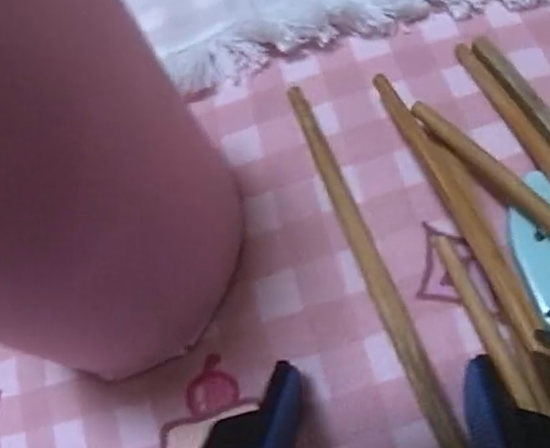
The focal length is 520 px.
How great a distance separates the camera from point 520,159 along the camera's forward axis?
13.5 centimetres

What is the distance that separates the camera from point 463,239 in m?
0.13

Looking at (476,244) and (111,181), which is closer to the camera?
(111,181)

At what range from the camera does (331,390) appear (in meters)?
0.12

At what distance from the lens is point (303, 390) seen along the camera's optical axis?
0.13 m

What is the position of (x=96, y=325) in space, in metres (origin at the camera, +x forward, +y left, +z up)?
(0.108, 0.040, -0.021)

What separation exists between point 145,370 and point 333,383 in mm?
52

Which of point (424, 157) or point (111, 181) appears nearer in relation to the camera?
point (111, 181)

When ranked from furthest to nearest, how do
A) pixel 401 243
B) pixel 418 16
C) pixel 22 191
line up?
pixel 418 16, pixel 401 243, pixel 22 191

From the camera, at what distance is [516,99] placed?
0.458 ft

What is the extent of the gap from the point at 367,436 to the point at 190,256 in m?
0.06

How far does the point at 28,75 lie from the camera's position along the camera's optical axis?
63mm

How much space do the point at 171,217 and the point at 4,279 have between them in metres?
0.04

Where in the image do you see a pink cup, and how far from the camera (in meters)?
(12, 185), 0.069 meters

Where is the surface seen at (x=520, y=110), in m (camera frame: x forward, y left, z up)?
(0.139, -0.071, 0.034)

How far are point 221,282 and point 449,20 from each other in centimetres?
11.4

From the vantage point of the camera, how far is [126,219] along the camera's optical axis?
9.5 centimetres

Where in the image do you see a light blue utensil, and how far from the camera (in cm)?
(532, 253), 12.1 cm

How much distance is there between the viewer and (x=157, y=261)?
109 mm
